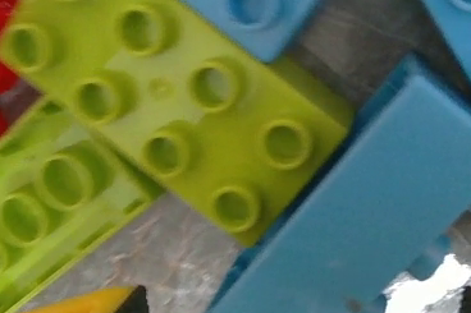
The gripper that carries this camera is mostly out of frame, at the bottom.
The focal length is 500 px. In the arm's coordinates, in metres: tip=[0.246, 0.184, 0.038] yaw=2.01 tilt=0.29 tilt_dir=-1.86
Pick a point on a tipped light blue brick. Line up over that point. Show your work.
Tipped light blue brick: pixel (360, 219)
Going straight down, the gripper lands at: (304, 308)
Error right in the picture ≈ 0.011 m
Error up in the picture ≈ 0.023 m
Picture right, in the arm's axes = (cos(yaw), sin(yaw)) = (cos(2.01), sin(2.01)) = (-0.425, 0.905)
Picture up, in the arm's axes = (-sin(yaw), cos(yaw)) = (-0.905, -0.425)
Move = error right * picture right + error up * picture up = 0.011 * (-0.425, 0.905) + 0.023 * (-0.905, -0.425) = (-0.025, 0.000) m
Target = tip + move = (0.246, 0.184) + (-0.025, 0.000) = (0.221, 0.184) m
Distance to move = sqrt((-0.025)^2 + 0.000^2) = 0.025 m
Lined up to begin with (within 0.02 m)? 0.025 >= 0.02, so no
